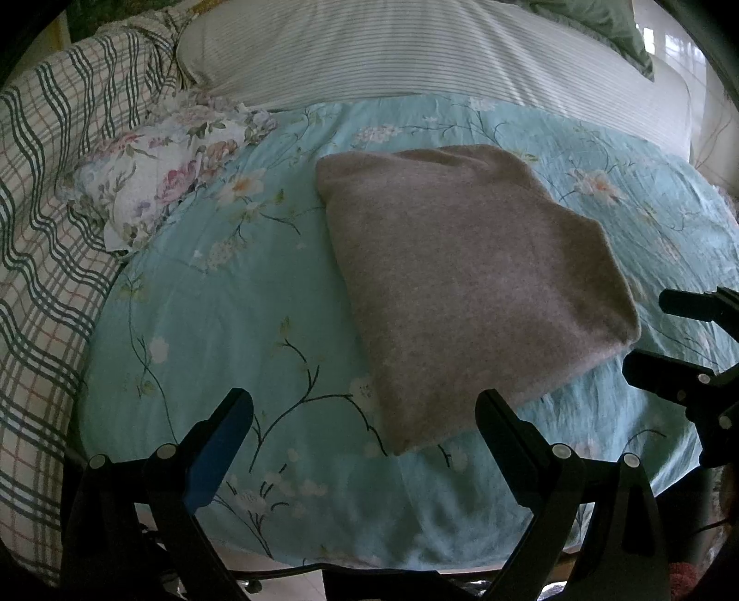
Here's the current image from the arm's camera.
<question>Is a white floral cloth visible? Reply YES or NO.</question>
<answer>YES.</answer>
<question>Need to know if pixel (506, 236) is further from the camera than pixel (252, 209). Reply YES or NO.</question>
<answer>NO.</answer>
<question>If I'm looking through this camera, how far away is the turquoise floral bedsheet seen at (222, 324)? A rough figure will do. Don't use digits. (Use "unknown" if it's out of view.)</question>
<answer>Twenty-four centimetres.</answer>
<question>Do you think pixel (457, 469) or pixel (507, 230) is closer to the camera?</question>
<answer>Pixel (457, 469).</answer>
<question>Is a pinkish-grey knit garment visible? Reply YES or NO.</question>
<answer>YES.</answer>
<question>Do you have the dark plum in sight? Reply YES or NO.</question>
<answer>NO.</answer>
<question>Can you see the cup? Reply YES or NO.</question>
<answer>NO.</answer>
